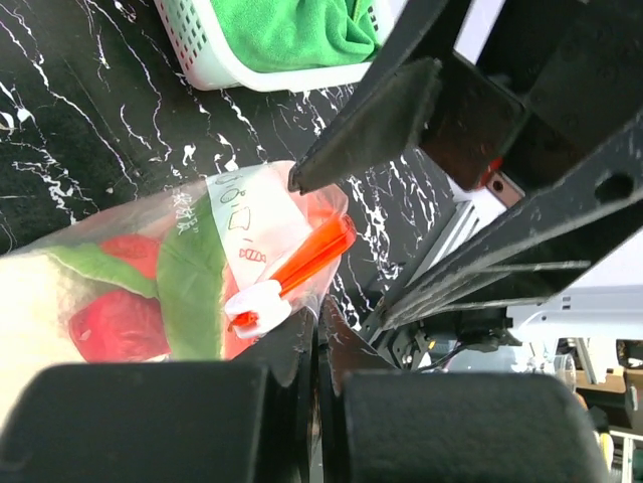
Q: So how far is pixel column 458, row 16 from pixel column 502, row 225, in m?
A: 0.082
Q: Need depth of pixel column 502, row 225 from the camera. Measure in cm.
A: 12.1
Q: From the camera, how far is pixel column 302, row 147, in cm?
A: 47.2
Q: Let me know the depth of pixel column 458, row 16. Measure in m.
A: 0.143
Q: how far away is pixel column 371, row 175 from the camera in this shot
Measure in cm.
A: 56.6
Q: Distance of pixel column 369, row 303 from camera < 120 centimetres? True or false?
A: True.
